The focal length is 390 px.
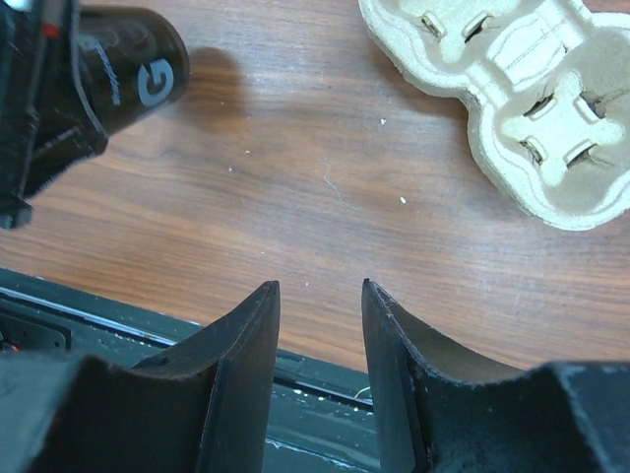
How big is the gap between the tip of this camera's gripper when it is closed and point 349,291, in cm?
19.7

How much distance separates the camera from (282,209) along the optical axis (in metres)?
0.34

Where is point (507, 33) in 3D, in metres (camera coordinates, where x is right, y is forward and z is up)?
(0.104, 0.217, 0.118)

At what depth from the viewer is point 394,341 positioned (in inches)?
3.51

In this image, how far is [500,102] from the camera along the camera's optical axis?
0.751ft

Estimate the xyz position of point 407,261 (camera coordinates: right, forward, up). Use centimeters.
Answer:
(7.1, 32.8, -1.6)

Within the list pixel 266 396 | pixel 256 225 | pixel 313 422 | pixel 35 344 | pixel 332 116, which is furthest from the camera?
pixel 35 344

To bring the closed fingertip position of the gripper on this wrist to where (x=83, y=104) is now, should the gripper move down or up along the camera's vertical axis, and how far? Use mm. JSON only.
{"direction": "up", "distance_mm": 85}

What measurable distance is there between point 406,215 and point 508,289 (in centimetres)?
10.4

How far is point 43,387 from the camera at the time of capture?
0.106ft

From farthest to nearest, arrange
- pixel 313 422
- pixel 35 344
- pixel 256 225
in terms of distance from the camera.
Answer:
pixel 35 344 → pixel 313 422 → pixel 256 225

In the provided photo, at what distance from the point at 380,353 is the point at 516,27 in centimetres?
20.9

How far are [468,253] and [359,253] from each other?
0.292 feet

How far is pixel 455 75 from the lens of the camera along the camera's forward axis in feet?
0.74

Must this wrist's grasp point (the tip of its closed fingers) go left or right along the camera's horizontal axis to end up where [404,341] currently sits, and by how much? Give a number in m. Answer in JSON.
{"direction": "right", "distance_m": 0.020}

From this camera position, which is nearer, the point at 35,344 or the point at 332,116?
the point at 332,116

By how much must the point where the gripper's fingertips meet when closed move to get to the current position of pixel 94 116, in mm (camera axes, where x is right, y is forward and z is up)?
(-121, 57, 85)

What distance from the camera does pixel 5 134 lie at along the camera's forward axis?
0.427ft

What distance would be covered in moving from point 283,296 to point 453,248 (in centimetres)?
15.5

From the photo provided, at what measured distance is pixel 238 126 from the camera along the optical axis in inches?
13.03

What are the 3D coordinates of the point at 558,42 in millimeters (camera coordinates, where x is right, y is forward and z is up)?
(132, 214, 111)

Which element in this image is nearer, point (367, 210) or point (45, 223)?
point (367, 210)

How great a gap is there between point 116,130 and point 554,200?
28.0 cm

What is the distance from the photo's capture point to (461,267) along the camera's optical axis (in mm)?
320

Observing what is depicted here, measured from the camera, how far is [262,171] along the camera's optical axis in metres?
0.34

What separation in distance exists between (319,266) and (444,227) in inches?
4.38

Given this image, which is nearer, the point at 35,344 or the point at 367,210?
the point at 367,210
